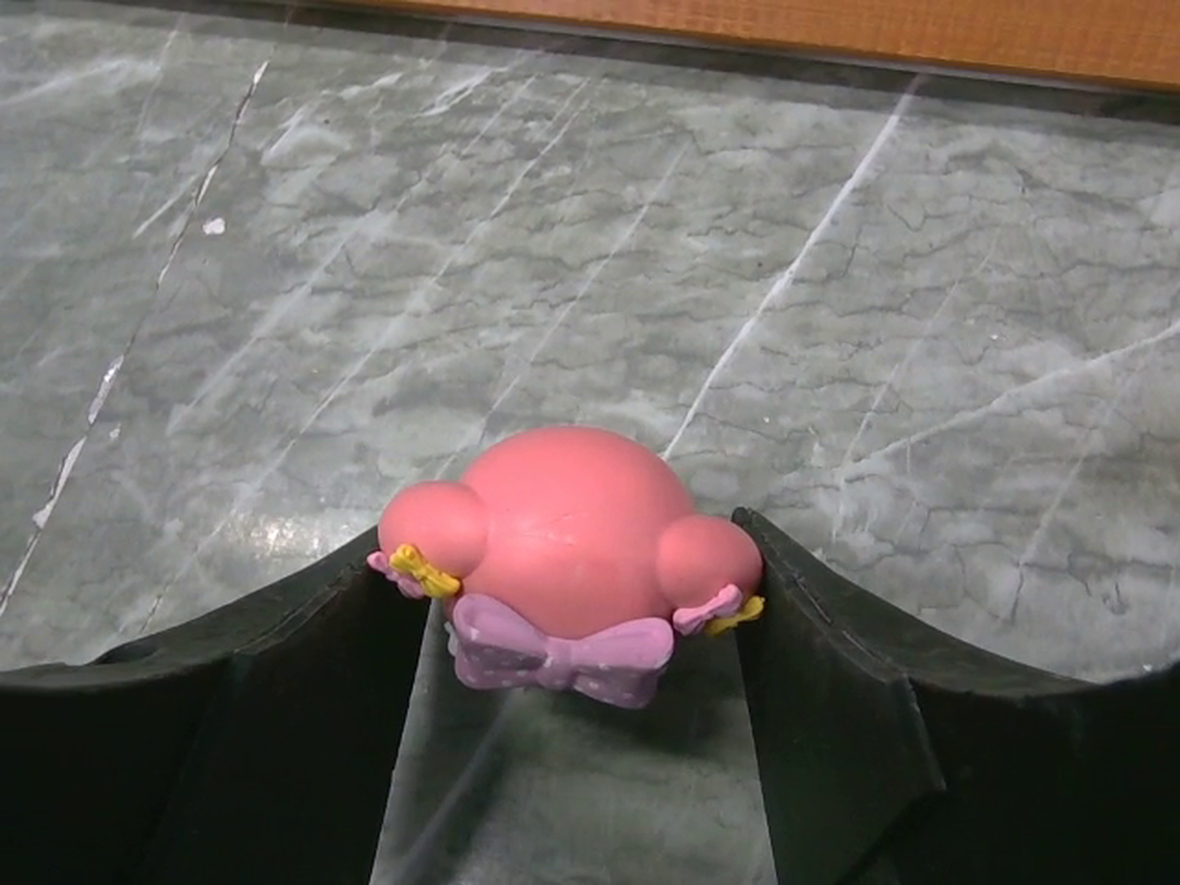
Depth estimate for the round pink toy located at (x=572, y=554), please. A rough figure will do. Answer: ~4 inches
teleop here, will the round pink toy located at (x=572, y=554) fit between the pads at 0.7 inches open? Write 1 for yes and 0 for no. Answer: 0
Please tell me the depth of the purple bow located at (x=616, y=664) as seen from the camera. A rough figure will do. Answer: ~4 inches
